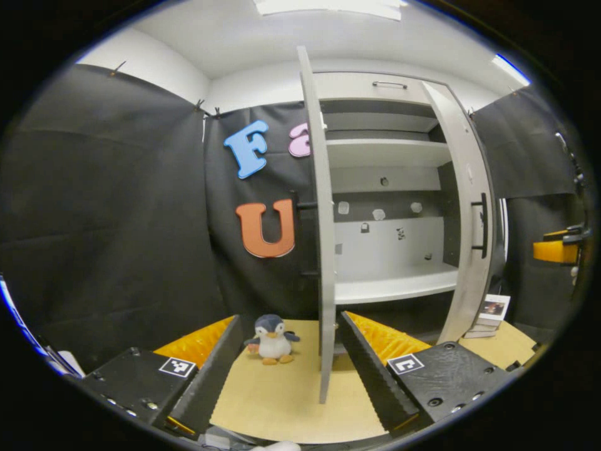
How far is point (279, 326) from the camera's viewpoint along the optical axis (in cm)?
60.5

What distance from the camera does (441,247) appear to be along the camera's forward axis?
0.661m

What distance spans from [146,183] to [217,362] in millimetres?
799

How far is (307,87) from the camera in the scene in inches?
8.38

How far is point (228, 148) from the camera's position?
0.986m

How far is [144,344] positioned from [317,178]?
2.939 feet

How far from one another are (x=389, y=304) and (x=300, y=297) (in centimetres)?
46.7

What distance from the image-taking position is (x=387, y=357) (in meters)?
0.081

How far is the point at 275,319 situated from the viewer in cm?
61.3

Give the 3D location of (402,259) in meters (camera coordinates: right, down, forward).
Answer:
(0.393, 0.146, 0.686)

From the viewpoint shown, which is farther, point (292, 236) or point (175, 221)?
point (292, 236)

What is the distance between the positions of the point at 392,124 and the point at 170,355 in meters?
0.833

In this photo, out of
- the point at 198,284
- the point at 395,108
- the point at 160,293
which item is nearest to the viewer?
the point at 395,108

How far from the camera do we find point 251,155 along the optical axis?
37.87 inches

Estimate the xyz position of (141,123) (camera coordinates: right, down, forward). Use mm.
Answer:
(-633, -476, 509)

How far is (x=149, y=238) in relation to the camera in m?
0.608

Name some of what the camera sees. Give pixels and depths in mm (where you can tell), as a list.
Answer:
- wooden tabletop [280, 407]
- plush penguin [271, 338]: 608 mm
- tall grey cabinet [387, 188]: 686 mm

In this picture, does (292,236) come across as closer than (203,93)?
Yes
